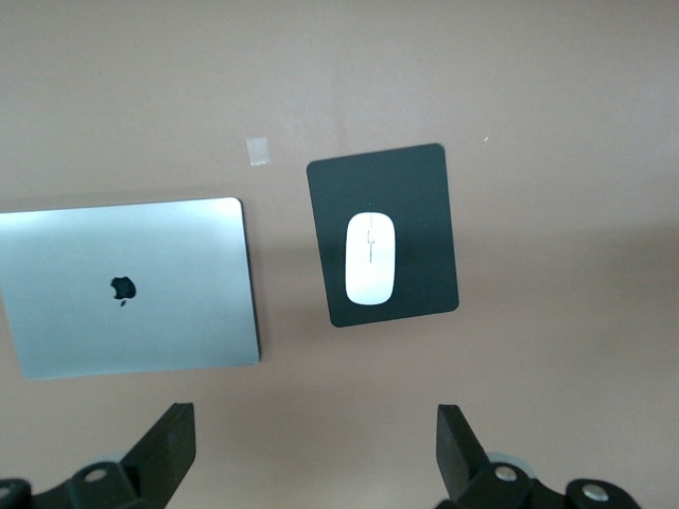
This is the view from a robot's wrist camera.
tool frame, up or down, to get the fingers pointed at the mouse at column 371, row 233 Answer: up
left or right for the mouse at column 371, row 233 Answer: right
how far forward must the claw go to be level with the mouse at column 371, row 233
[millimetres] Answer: about 333 millimetres
